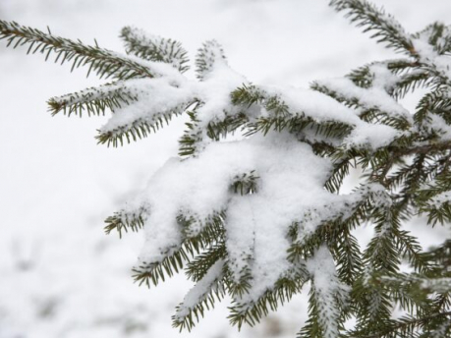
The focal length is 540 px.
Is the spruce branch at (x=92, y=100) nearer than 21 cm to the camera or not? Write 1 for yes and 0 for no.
0

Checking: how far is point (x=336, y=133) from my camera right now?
around 53 cm

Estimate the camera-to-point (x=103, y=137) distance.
around 49 cm

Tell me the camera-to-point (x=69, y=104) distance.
around 49 cm

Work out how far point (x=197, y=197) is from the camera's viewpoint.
around 46 cm

